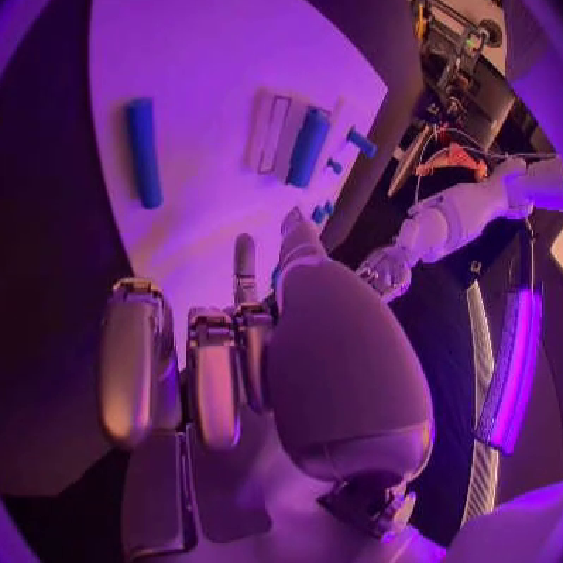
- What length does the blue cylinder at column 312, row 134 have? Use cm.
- 6.1 centimeters
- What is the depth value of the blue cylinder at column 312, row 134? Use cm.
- 13.9 centimeters
